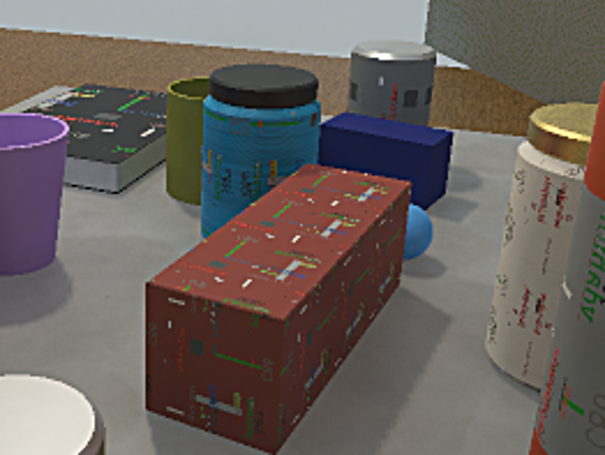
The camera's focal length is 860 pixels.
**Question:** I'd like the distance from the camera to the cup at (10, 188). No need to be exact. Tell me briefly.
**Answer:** Relative to the camera, the cup at (10, 188) sits at a depth of 0.52 m.

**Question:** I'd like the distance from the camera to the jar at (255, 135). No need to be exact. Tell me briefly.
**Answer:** Relative to the camera, the jar at (255, 135) sits at a depth of 0.57 m.

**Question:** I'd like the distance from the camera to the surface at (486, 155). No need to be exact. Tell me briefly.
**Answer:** Relative to the camera, the surface at (486, 155) sits at a depth of 0.87 m.

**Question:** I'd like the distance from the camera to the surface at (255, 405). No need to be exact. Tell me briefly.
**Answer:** Relative to the camera, the surface at (255, 405) sits at a depth of 0.40 m.

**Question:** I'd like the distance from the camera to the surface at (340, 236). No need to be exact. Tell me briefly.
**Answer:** Relative to the camera, the surface at (340, 236) sits at a depth of 0.47 m.

